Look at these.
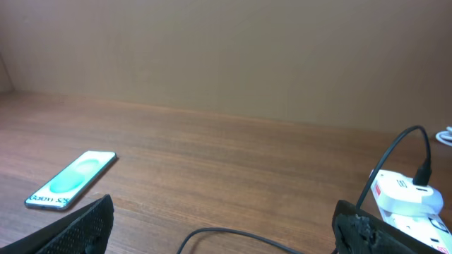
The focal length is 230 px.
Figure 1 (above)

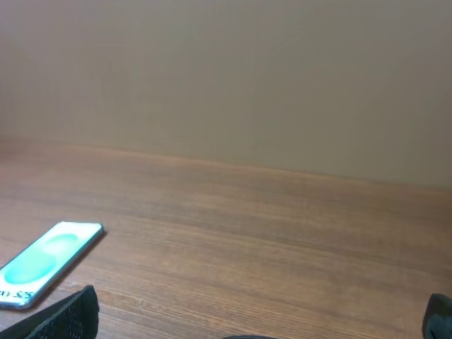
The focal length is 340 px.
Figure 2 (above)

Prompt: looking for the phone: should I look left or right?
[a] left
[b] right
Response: [a]

